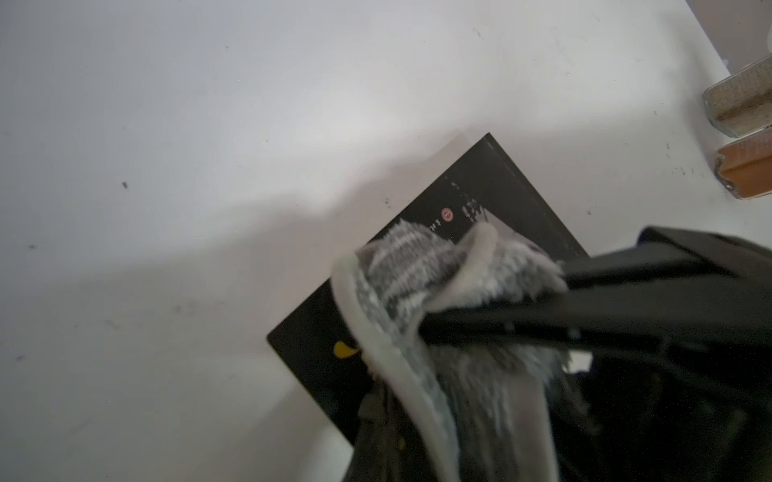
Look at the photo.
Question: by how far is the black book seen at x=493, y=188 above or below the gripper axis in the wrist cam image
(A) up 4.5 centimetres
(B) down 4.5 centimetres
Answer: A

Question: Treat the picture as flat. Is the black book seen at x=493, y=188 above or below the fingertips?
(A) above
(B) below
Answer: A

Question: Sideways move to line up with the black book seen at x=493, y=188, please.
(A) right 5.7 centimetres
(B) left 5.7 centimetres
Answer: A

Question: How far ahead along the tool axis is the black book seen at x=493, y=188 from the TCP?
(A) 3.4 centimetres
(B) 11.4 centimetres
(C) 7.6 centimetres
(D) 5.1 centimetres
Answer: C

